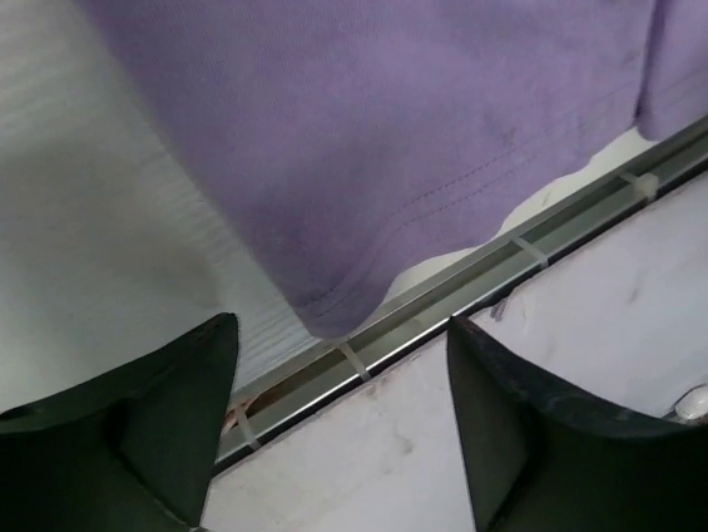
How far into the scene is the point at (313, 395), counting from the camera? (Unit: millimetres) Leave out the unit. 200
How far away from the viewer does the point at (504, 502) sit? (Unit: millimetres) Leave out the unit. 87
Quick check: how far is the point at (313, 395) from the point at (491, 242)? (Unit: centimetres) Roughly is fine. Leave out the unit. 10
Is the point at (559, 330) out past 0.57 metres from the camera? no
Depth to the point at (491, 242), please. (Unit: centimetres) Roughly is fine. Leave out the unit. 21
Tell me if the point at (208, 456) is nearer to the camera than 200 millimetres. yes
